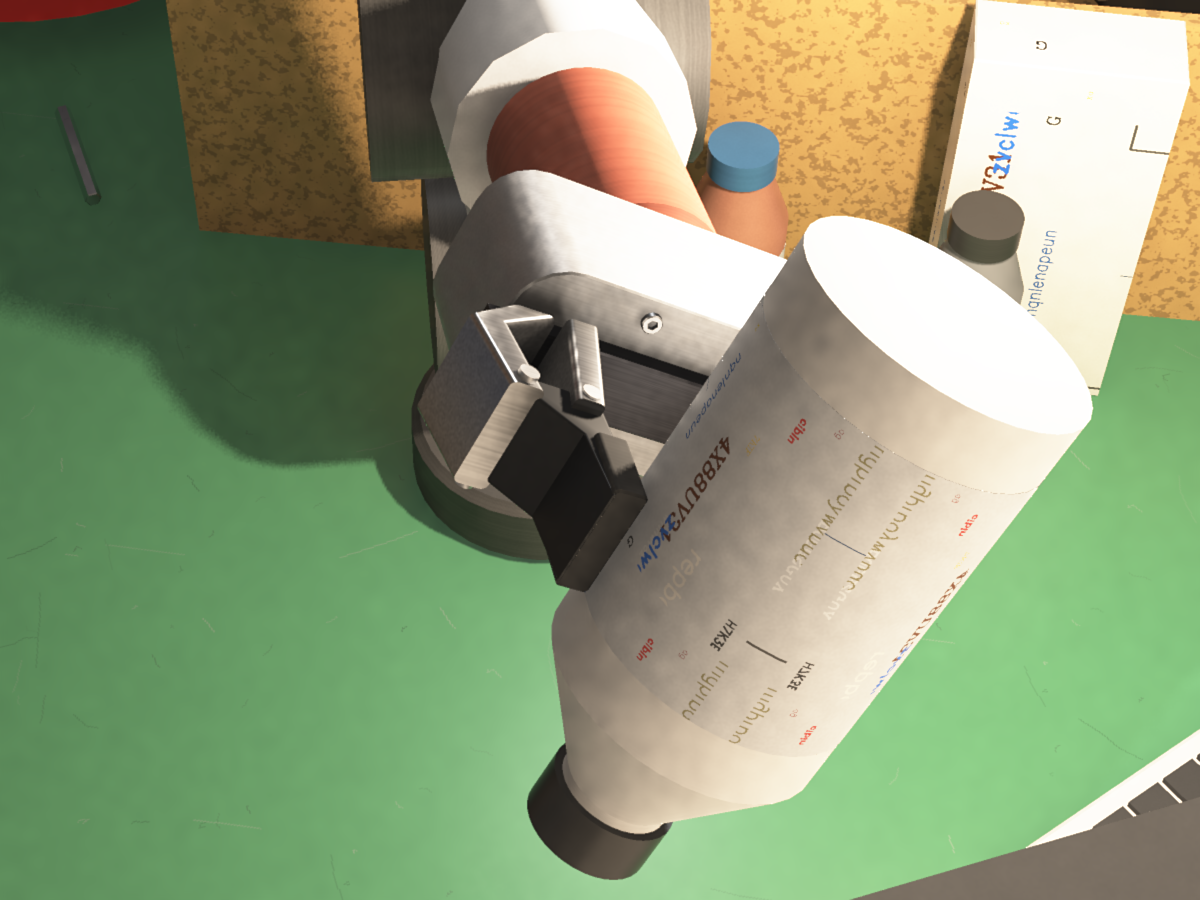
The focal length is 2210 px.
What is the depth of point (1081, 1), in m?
1.204
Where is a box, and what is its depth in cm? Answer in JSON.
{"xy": [1068, 154], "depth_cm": 91.1}
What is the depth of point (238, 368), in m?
1.011
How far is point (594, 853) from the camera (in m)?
0.477
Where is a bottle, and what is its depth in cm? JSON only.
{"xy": [797, 537], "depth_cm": 41.4}
